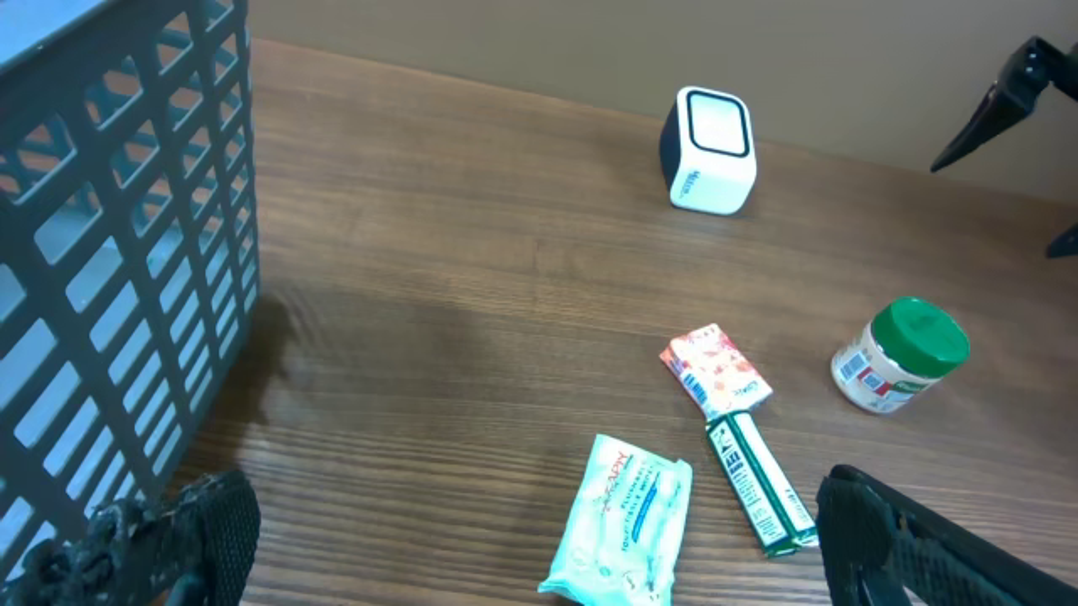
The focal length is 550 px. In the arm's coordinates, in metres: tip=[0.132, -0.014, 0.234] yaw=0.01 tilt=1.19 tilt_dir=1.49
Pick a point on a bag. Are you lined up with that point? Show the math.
Bag: pixel (612, 569)
Spot straight below the gripper: below the picture
Gap right in the picture ≈ 0.093 m
Gap up in the picture ≈ 0.053 m
Picture right, in the arm's axes = (cos(yaw), sin(yaw)) = (cos(0.01), sin(0.01)) = (1.000, 0.010)
Picture up, in the arm's axes = (-sin(yaw), cos(yaw)) = (-0.010, 1.000)
Move = gap right × picture right + gap up × picture up = 0.093 × (1.000, 0.010) + 0.053 × (-0.010, 1.000) = (0.092, 0.054) m
Target = tip + move = (0.132, -0.014) + (0.092, 0.054) = (0.224, 0.040) m
Distance to move = √(0.092² + 0.054²) = 0.107 m
Lined up (within 0.02 m)? 0.107 ≥ 0.02, so no
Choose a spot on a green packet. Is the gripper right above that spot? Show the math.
Green packet: pixel (780, 520)
Spot straight below the gripper: below the picture
Gap right in the picture ≈ 0.213 m
Gap up in the picture ≈ 0.092 m
Picture right, in the arm's axes = (cos(yaw), sin(yaw)) = (cos(0.01), sin(0.01)) = (1.000, 0.010)
Picture up, in the arm's axes = (-sin(yaw), cos(yaw)) = (-0.010, 1.000)
Move = gap right × picture right + gap up × picture up = 0.213 × (1.000, 0.010) + 0.092 × (-0.010, 1.000) = (0.212, 0.094) m
Target = tip + move = (0.132, -0.014) + (0.212, 0.094) = (0.344, 0.080) m
Distance to move = √(0.212² + 0.094²) = 0.232 m
Lined up (within 0.02 m)? 0.232 ≥ 0.02, so no
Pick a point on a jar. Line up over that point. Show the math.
Jar: pixel (912, 345)
Spot straight below the gripper: below the picture
Gap right in the picture ≈ 0.329 m
Gap up in the picture ≈ 0.213 m
Picture right, in the arm's axes = (cos(yaw), sin(yaw)) = (cos(0.01), sin(0.01)) = (1.000, 0.010)
Picture up, in the arm's axes = (-sin(yaw), cos(yaw)) = (-0.010, 1.000)
Move = gap right × picture right + gap up × picture up = 0.329 × (1.000, 0.010) + 0.213 × (-0.010, 1.000) = (0.327, 0.216) m
Target = tip + move = (0.132, -0.014) + (0.327, 0.216) = (0.459, 0.202) m
Distance to move = √(0.327² + 0.216²) = 0.392 m
Already lined up (within 0.02 m)? 0.392 ≥ 0.02, so no
